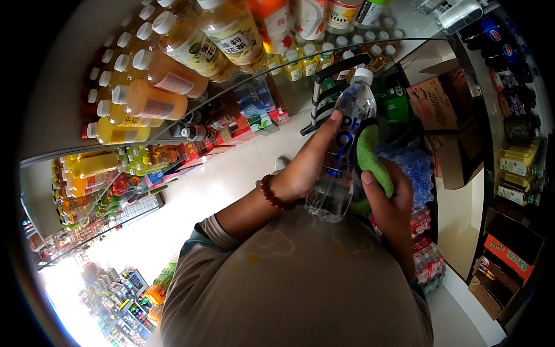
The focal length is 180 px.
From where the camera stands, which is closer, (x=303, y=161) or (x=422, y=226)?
(x=303, y=161)

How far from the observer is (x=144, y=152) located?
24.83 inches

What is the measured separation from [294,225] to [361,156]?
16.0 cm

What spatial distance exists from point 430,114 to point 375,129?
27.12 inches

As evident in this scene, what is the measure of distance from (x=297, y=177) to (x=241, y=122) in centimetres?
79.9

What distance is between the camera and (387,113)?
3.784ft

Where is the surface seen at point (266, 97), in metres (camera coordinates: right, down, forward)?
(-0.116, -0.367, 0.787)

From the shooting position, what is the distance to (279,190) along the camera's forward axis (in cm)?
25.6

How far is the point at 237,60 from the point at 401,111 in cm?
115.5

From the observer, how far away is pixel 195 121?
1.986 feet

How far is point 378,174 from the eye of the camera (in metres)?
0.186

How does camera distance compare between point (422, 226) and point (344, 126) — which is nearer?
point (344, 126)

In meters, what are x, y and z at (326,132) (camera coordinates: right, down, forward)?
(0.045, -0.052, 0.219)

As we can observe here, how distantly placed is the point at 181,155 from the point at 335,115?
3.454 feet

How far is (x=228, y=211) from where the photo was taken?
0.314m

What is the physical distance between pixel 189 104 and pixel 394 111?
1259 mm

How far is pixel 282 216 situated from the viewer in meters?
0.310

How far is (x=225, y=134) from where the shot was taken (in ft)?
3.090

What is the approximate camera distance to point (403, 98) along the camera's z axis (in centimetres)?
91.5

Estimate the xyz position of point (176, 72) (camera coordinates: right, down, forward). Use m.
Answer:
(-0.194, -0.173, 0.220)
